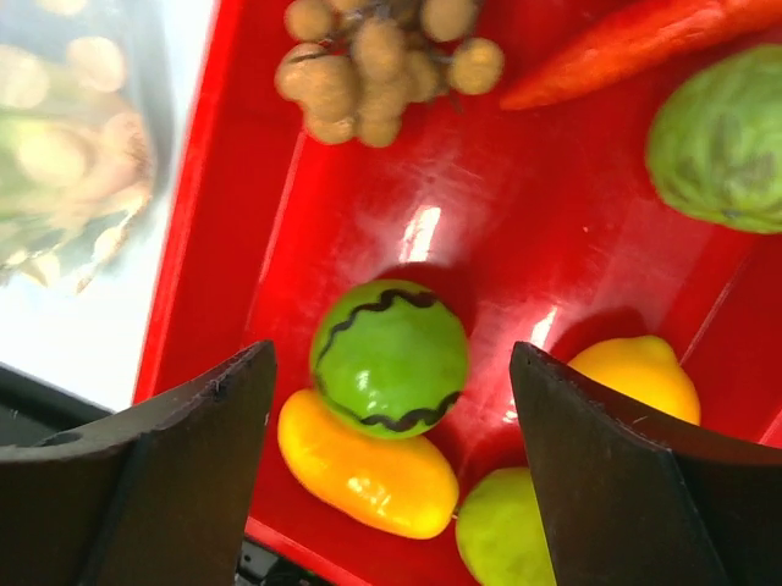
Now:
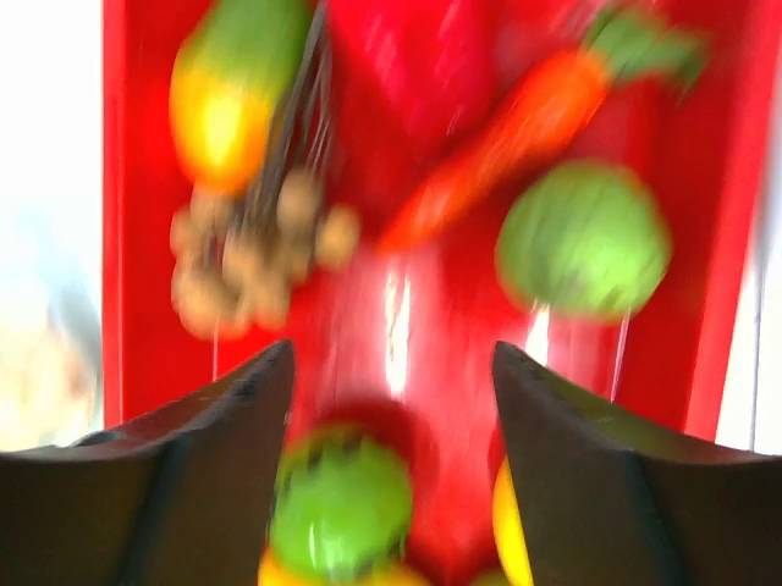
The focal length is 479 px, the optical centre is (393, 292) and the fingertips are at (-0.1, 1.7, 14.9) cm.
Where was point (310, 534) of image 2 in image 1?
[362, 378]
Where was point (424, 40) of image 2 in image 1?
out of view
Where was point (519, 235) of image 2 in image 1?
[696, 108]
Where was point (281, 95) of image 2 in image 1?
out of view
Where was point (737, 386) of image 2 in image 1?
out of view
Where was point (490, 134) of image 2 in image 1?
out of view
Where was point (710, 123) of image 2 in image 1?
out of view
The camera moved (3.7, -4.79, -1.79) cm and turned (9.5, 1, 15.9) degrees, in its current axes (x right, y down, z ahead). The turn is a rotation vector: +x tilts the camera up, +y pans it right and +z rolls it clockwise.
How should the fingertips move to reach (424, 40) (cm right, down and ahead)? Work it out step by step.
Match in image 1: out of view, so can't triangulate
Depth by eye: about 23.4 cm
Right of the camera = (x - centre x) * depth / focal length = (424 - 393) * 23.4 / 479 = 1.5 cm
Down from the camera = (y - centre y) * depth / focal length = (40 - 292) * 23.4 / 479 = -12.3 cm
From the fingertips = (right, down, depth) - fingertips = (1.5, -12.3, 23.4) - (-0.1, 1.7, 14.9) = (1.6, -14.0, 8.5) cm
Between the fingers? no
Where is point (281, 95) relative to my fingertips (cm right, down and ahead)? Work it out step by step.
Match in image 1: out of view, so can't triangulate
Depth by eye: about 25.6 cm
Right of the camera = (x - centre x) * depth / focal length = (281 - 393) * 25.6 / 479 = -6.0 cm
Down from the camera = (y - centre y) * depth / focal length = (95 - 292) * 25.6 / 479 = -10.5 cm
From the fingertips = (right, down, depth) - fingertips = (-6.0, -10.5, 25.6) - (-0.1, 1.7, 14.9) = (-5.9, -12.2, 10.7) cm
Between the fingers? no
